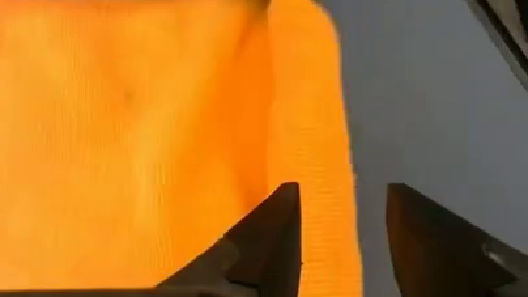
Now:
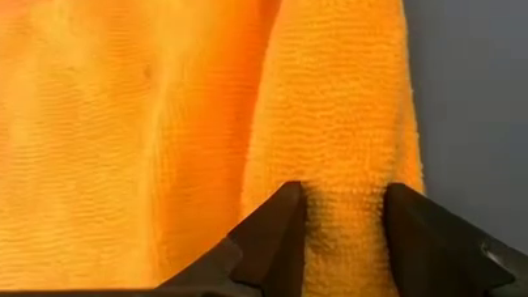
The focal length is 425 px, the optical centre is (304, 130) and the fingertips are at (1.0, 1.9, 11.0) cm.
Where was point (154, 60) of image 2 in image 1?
[137, 87]
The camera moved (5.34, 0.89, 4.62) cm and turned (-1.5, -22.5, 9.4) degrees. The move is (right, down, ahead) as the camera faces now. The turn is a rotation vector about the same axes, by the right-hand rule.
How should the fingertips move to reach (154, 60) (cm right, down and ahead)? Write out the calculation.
Same point in image 1: (137, 87)
Lens distortion: small
With the camera's turn undone = (137, 87) rotated by (1.5, 22.5, -9.4) degrees = (306, 92)
Parallax in x = 306 − 154 = 152 px
Pixels from centre = 306 − 304 = 2 px
Depth = (focal length × move right − pixels from centre × move ahead) ÷ parallax = (425 × 5.34 − 2 × 4.62) ÷ 152 = (2269.5 − 9.24) ÷ 152 = 2260.26 ÷ 152 = 14.9 cm
Right of the camera = (x − centre x) × depth ÷ focal length = (154 − 304) × 14.9 ÷ 425 = -5.3 cm
Down from the camera = (y − centre y) × depth ÷ focal length = (60 − 130) × 14.9 ÷ 425 = -2.5 cm
From the fingertips = (right, down, depth) − fingertips = (-5.3, -2.5, 14.9) − (1.0, 1.9, 11.0) = (-6.3, -4.4, 3.9) cm
Between the fingers? no
